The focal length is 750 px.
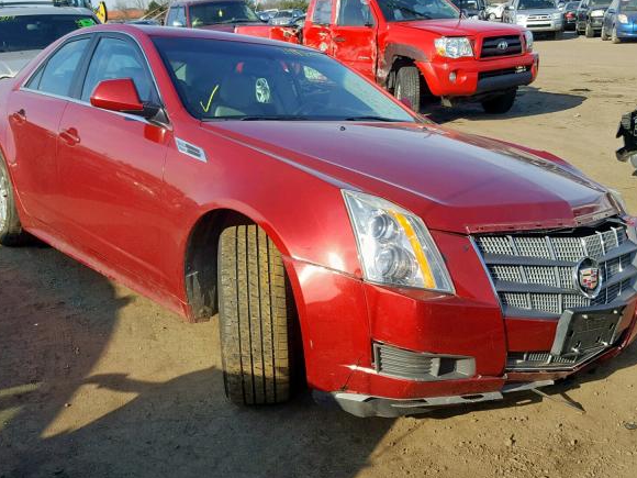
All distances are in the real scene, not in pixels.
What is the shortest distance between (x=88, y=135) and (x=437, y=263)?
86.4 inches

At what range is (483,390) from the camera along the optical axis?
2718 mm

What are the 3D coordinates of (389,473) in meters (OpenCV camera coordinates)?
(0.26, 0.85, 2.74)

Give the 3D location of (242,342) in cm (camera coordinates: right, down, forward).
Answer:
(-30, 41, 298)

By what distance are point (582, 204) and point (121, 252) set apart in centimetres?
217

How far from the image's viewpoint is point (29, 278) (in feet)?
15.7

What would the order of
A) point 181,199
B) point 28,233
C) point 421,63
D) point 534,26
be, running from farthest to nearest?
point 534,26 → point 421,63 → point 28,233 → point 181,199

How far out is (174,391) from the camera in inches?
132

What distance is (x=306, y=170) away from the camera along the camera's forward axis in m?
2.88

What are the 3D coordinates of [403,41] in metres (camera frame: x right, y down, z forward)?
(1.19, -2.76, 10.53)

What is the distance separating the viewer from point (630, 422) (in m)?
3.07

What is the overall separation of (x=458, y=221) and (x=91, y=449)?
163 centimetres

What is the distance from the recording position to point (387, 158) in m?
3.09

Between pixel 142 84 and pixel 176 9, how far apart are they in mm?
11285

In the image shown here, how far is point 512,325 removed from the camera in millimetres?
2638

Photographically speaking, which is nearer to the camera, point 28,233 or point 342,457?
point 342,457

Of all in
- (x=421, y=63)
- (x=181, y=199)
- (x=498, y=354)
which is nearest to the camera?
(x=498, y=354)

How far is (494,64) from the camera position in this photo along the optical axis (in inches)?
402

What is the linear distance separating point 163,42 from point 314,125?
3.22 feet

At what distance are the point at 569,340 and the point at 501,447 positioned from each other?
1.63ft

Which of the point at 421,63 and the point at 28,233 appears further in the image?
the point at 421,63

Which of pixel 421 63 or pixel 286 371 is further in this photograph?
pixel 421 63

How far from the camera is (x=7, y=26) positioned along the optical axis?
923cm
